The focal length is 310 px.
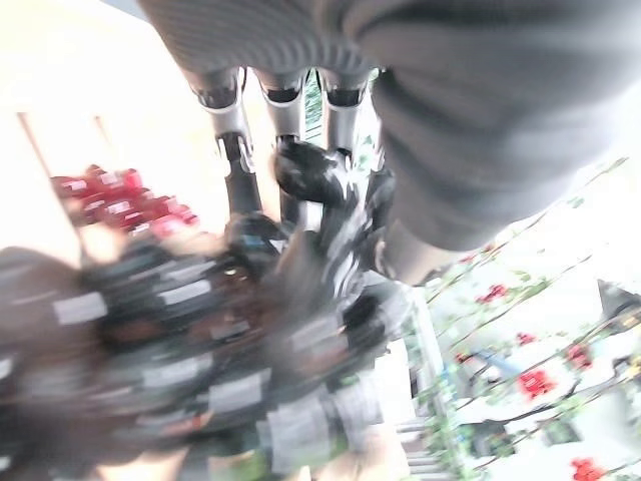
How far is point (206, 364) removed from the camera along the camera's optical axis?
95 mm

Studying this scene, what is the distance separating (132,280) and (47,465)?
0.227ft

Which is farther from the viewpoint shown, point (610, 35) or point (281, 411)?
point (281, 411)

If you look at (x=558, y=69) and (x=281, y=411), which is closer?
(x=558, y=69)

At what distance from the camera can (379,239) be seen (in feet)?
0.374

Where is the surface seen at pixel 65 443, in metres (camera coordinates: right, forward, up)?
(-0.082, 0.098, -0.058)

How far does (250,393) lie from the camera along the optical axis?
0.325ft

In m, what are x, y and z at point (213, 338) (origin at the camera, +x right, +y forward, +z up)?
(-0.038, 0.106, -0.027)

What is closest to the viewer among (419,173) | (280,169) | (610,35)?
(610,35)

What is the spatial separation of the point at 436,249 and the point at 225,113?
10.1 centimetres

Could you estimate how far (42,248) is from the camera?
0.656ft

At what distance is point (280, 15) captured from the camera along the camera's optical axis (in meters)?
0.067

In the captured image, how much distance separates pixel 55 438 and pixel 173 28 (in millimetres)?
123

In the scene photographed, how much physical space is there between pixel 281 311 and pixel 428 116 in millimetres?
77

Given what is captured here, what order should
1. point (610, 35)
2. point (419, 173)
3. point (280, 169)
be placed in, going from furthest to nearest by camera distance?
point (280, 169) > point (419, 173) > point (610, 35)

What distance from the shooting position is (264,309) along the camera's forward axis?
0.113m

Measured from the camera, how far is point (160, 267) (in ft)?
0.378

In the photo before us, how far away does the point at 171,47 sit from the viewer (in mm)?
82

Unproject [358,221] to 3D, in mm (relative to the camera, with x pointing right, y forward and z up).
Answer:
(13, 135, 16)

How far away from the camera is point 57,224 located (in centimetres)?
21.4

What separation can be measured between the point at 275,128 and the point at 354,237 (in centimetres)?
6.9

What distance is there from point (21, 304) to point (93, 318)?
2.2 cm

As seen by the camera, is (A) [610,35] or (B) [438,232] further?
(B) [438,232]
